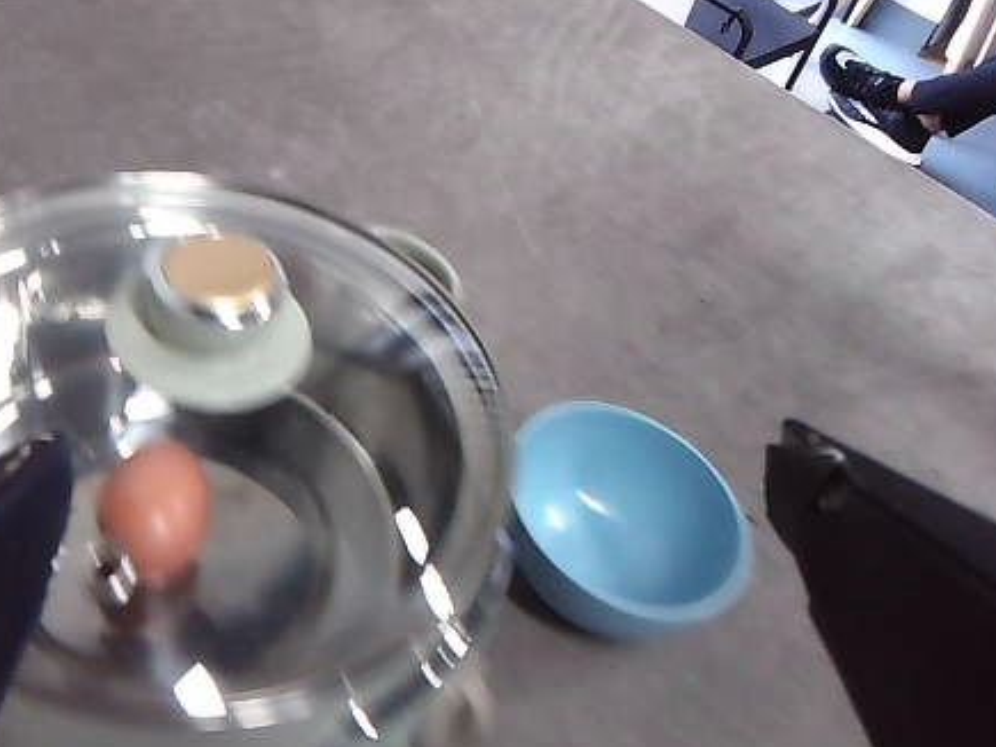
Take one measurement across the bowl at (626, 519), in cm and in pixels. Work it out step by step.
Real size ≈ 11.7 cm
Edge pixels: (631, 411), (631, 640)
Apparent size = 640 - 411 = 229 px
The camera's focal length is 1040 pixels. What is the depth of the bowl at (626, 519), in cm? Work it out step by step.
Depth = focal length * real size / apparent size = 1040 * 11.7 / 229 = 53.1 cm
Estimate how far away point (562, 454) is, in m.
0.534
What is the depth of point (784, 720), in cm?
49.3
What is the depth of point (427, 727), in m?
0.356
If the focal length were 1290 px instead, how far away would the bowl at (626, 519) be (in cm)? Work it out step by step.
Depth = focal length * real size / apparent size = 1290 * 11.7 / 229 = 65.9 cm
